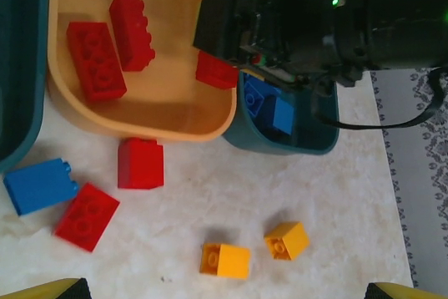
**If the image is cropped to the columns between its left edge and the yellow lego at x=224, y=260's center, is the red lego at x=90, y=41's center inside the crop?**
yes

**Which has less clearance from the photo's top edge, the yellow lego at x=224, y=260 or the red lego at x=90, y=41?**
the red lego

**Moving the blue brick at x=40, y=186 which way, right or left, would make it more off-centre in the picture?**
left

**If you stood behind the camera looking the way it points, which hand would be on the side of the blue brick at x=40, y=186: right or left?**
left

